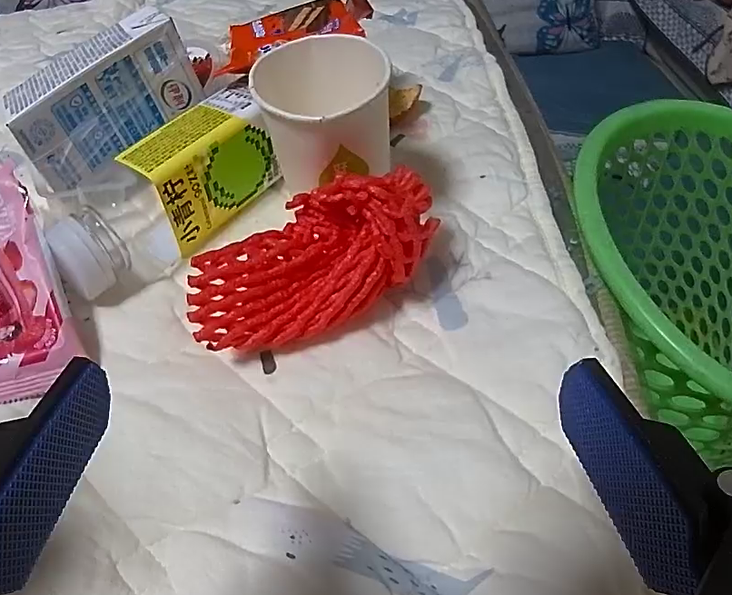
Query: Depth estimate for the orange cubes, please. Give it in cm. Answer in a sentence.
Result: No orange cubes in view, so I can't say.
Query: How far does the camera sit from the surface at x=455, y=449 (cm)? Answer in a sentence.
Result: The camera sees the surface at x=455, y=449 at a depth of 20.8 cm.
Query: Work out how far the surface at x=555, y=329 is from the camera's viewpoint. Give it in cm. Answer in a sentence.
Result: The surface at x=555, y=329 has a depth from the camera of 24.2 cm.
